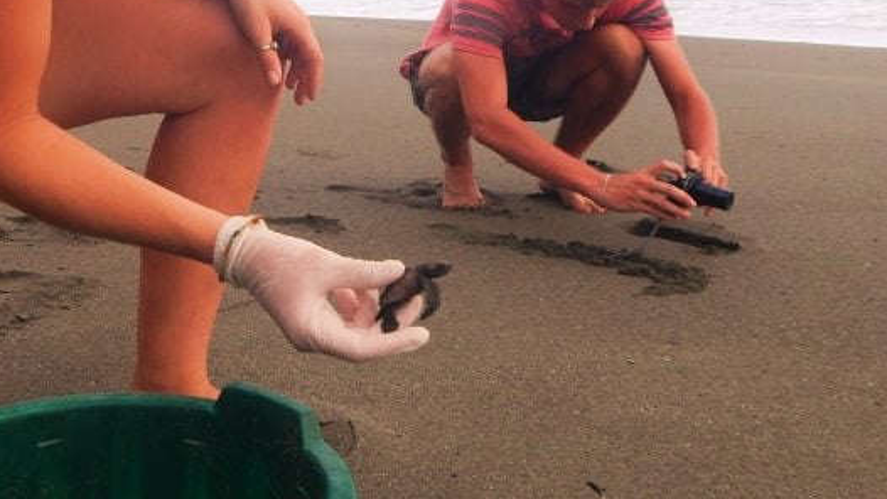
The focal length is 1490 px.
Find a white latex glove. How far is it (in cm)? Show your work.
Location: (312, 292)
Edges: (218, 238), (422, 346)
Span in pixels = √((422 - 218)² + (346 - 238)²) = 231 px
Physical span ≈ 18.2 cm
Distance = focal length × physical span / span in pixels = 1490 × 18.2 / 231 = 117.4 cm
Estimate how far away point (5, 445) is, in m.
1.178
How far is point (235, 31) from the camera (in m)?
1.623
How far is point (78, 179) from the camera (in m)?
1.186
